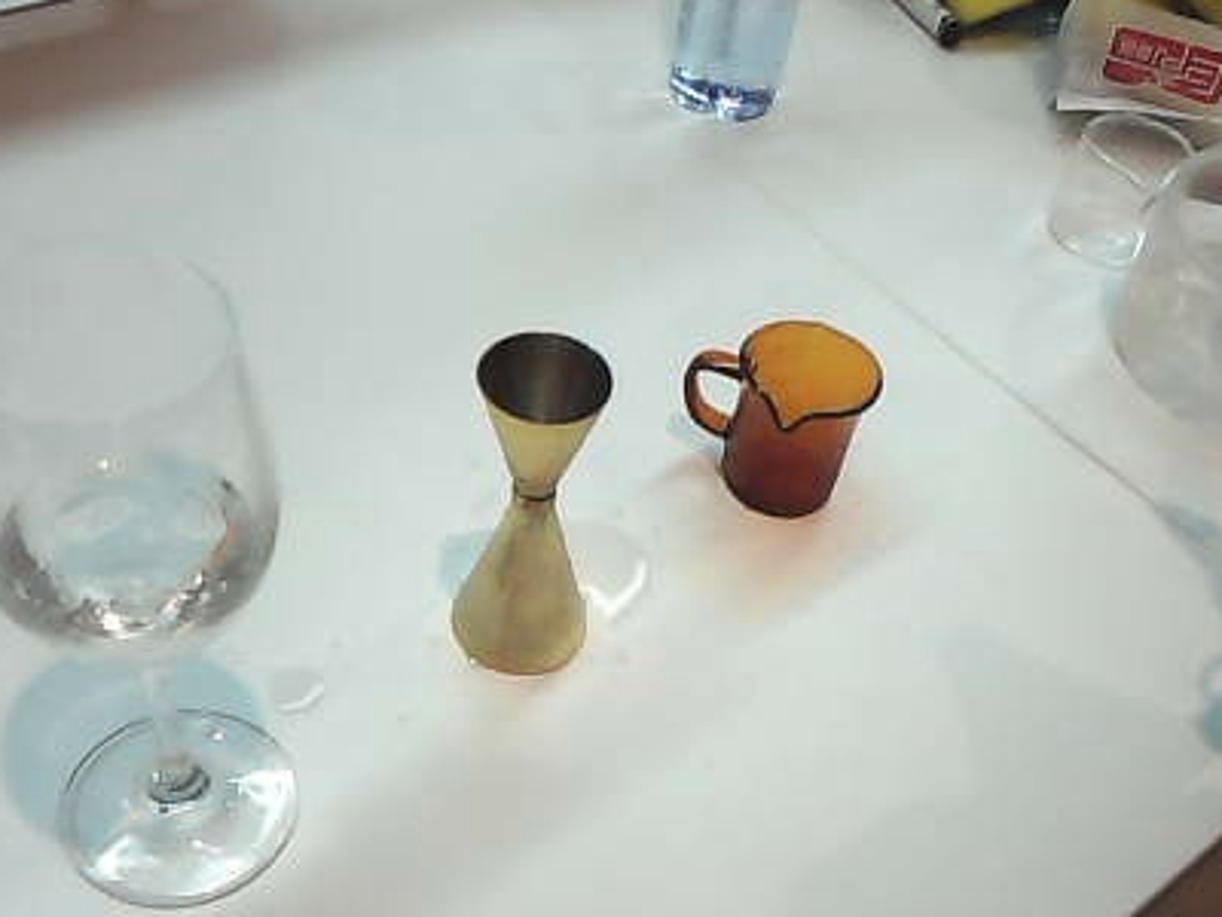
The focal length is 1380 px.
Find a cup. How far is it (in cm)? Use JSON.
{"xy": [811, 380], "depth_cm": 57.6}
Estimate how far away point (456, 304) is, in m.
0.643
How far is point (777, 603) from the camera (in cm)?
55.7
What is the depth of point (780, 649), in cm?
54.2
